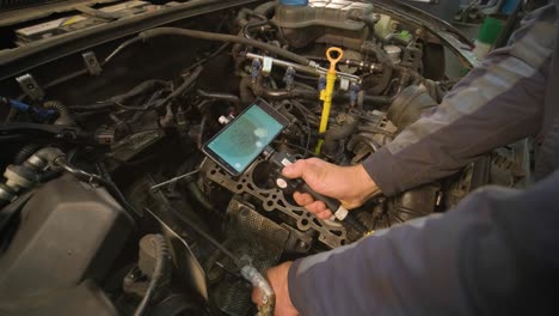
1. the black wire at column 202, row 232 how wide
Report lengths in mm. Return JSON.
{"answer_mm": 8}
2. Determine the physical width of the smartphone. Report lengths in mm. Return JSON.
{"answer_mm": 80}
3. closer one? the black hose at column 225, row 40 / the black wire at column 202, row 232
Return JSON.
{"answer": "black wire"}
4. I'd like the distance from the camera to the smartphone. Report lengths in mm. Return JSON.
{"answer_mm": 690}
